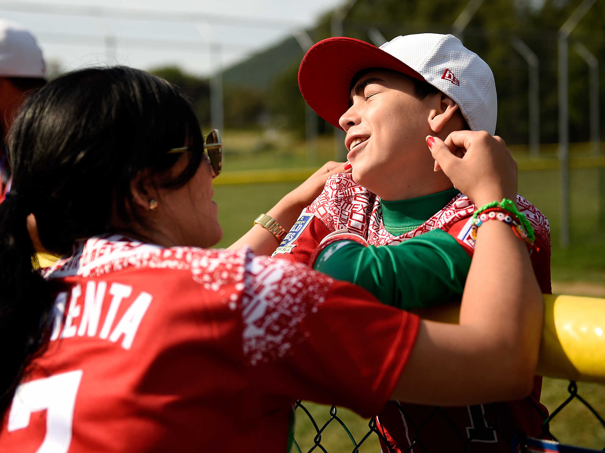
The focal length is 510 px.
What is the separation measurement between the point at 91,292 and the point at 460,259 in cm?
76

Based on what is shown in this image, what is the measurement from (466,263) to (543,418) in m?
0.45

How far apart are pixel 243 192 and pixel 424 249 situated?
13728 mm

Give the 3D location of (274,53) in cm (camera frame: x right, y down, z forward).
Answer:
(-90, -562, 1666)

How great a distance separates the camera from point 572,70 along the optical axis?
800 inches

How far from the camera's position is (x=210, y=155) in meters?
1.31

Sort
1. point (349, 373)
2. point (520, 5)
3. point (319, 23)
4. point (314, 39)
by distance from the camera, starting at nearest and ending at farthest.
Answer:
point (349, 373), point (314, 39), point (520, 5), point (319, 23)

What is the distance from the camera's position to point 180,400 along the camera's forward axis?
846 millimetres

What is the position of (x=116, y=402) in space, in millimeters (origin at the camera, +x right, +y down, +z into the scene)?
(-305, 290, 844)

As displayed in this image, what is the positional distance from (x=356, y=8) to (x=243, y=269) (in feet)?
133

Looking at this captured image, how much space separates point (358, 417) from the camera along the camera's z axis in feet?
10.9

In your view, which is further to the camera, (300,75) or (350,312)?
(300,75)

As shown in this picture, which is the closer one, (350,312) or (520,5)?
(350,312)

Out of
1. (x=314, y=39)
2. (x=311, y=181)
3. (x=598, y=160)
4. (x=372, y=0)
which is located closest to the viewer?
(x=311, y=181)

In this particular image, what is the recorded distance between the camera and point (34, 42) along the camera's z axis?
283cm

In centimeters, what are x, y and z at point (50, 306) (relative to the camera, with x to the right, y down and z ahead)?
(-48, 15, 98)

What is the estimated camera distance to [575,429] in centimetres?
302

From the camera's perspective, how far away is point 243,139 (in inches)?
949

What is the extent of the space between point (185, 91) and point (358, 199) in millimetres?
678

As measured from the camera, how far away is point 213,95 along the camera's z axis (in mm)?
16694

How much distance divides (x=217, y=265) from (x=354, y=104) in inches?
35.1

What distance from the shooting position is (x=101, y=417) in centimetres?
86

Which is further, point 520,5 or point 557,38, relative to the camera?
point 520,5
